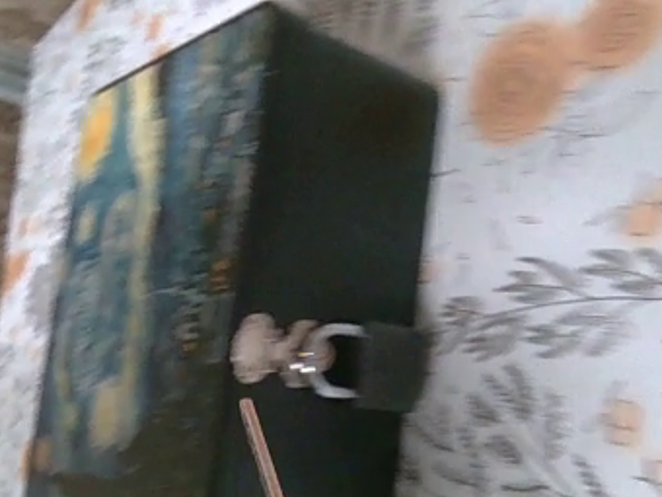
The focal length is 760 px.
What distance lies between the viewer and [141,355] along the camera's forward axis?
0.963 feet

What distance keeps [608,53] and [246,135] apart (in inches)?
4.89

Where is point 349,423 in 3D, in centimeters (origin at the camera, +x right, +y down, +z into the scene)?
(0.7, 6.5, 27.9)

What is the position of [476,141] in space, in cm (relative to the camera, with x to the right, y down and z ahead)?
(5.6, -4.1, 29.9)

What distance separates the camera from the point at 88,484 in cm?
30.9

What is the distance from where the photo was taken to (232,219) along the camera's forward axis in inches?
10.24

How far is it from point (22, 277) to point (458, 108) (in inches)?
21.07

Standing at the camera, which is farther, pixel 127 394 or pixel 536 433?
pixel 127 394

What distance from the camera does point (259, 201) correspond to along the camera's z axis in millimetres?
257

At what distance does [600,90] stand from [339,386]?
0.134m

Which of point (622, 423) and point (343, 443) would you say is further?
point (343, 443)

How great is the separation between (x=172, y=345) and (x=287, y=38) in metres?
0.116

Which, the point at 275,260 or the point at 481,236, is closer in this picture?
the point at 275,260

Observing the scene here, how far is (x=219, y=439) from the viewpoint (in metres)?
0.243

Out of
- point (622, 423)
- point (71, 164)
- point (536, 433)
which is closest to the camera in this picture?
point (622, 423)

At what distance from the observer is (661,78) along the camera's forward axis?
9.61 inches

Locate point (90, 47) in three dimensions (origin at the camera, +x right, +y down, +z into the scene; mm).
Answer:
(-213, -176, 676)

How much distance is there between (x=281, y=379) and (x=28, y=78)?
0.734 metres

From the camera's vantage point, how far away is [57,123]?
0.708 metres

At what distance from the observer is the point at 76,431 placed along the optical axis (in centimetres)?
32.8

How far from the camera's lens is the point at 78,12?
720 mm

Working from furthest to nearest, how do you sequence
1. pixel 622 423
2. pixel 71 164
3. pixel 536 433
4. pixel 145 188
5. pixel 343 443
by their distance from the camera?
pixel 71 164, pixel 145 188, pixel 343 443, pixel 536 433, pixel 622 423

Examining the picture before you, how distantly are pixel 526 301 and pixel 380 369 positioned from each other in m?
0.057
